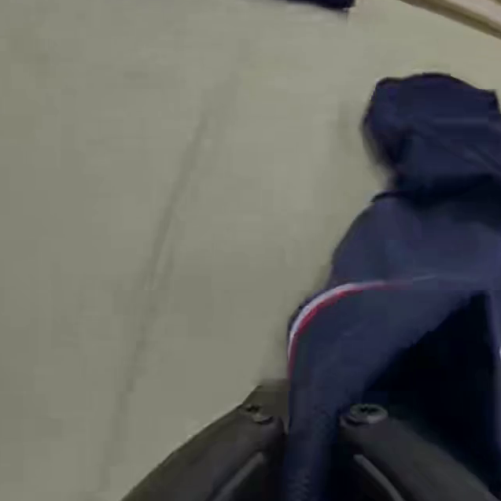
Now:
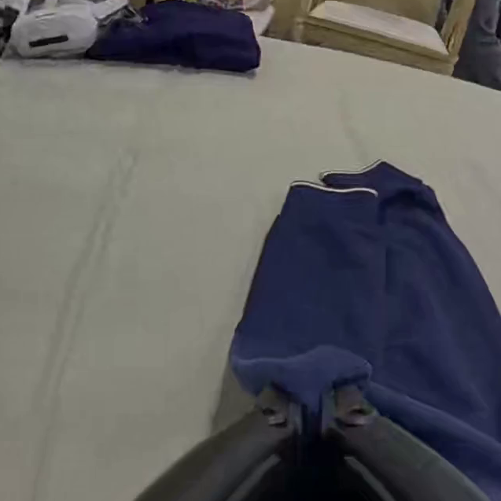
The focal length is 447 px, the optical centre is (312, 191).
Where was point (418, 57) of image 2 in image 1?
[492, 30]
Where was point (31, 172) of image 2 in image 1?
[137, 60]
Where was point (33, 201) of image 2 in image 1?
[141, 83]
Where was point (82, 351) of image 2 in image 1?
[197, 217]
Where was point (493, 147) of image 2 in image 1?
out of view
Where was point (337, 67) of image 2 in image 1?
[422, 22]
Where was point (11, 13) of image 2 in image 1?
out of view
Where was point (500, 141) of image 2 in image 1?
out of view
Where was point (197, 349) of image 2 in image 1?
[316, 230]
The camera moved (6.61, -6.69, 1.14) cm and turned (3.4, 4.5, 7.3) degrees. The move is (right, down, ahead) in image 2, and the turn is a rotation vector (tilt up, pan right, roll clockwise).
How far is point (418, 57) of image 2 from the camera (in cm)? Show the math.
Match in image 1: (492, 30)
Lens distortion: too large to triangulate
Estimated depth ≈ 140.8 cm
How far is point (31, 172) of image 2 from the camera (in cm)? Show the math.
Match in image 1: (137, 60)
Lens distortion: too large to triangulate
Estimated depth ≈ 41.9 cm
